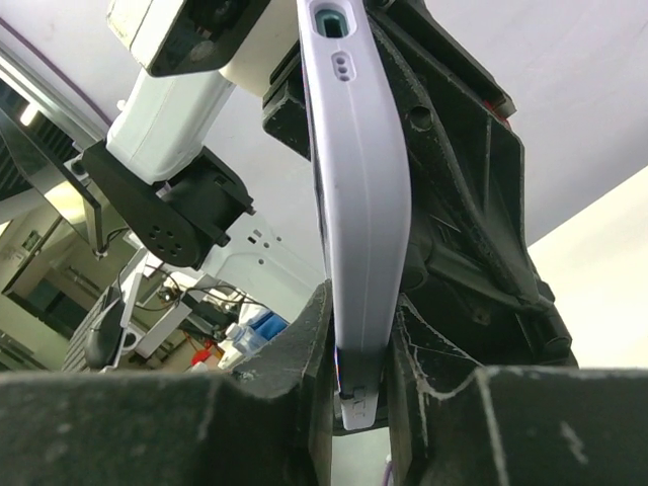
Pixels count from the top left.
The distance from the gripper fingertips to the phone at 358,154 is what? The phone at 358,154 is 0.084 metres away.
